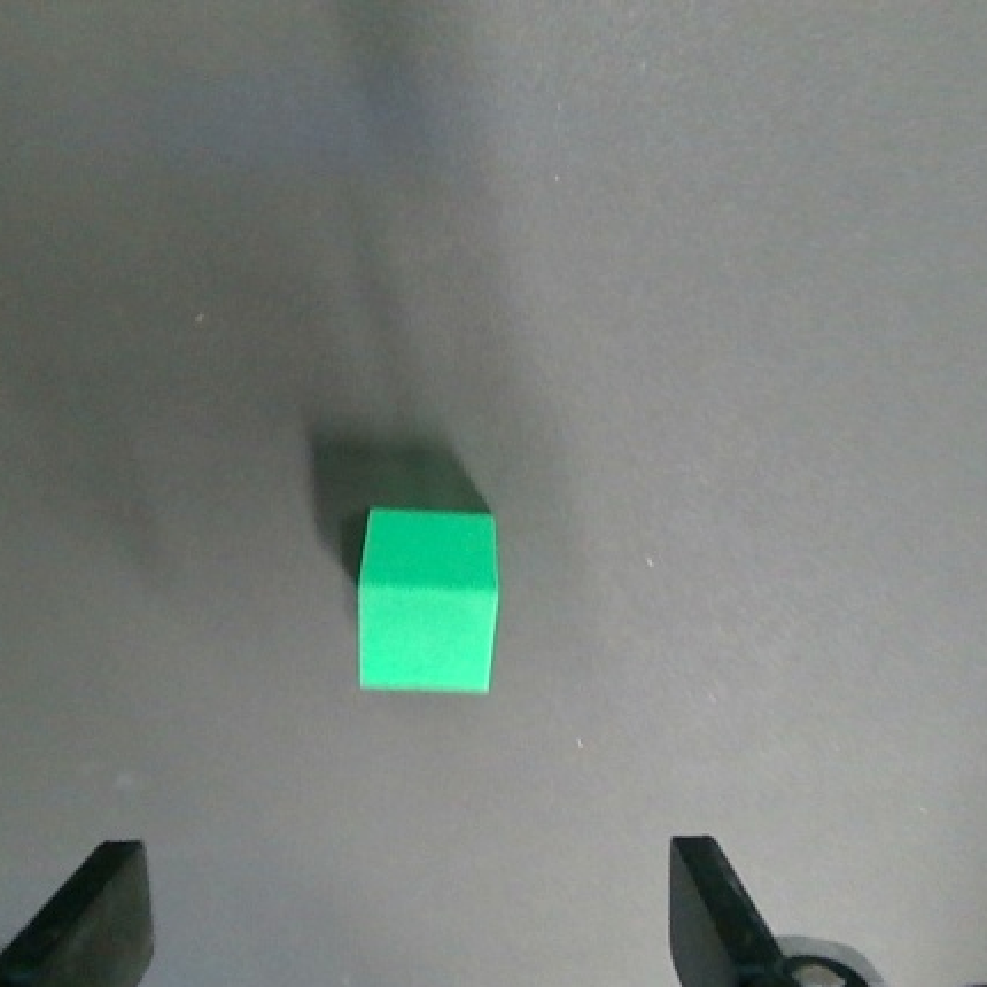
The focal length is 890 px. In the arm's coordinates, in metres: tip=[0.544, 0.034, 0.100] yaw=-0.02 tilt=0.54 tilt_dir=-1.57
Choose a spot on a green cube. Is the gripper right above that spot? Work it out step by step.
Green cube: at (428, 568)
Going straight down, the gripper lands at: (422, 629)
Error right in the image ≈ 0.002 m
Error up in the image ≈ 0.013 m
Image right, in the arm's axes = (cos(yaw), sin(yaw)) = (cos(-0.02), sin(-0.02)) = (1.000, -0.020)
Image up, in the arm's axes = (-sin(yaw), cos(yaw)) = (0.020, 1.000)
Move = error right × image right + error up × image up = 0.002 × (1.000, -0.020) + 0.013 × (0.020, 1.000) = (0.002, 0.013) m
Goal = tip + move = (0.544, 0.034) + (0.002, 0.013) = (0.546, 0.047) m
Distance to move = √(0.002² + 0.013²) = 0.013 m
Lined up (within 0.02 m)? 0.013 < 0.02, so yes
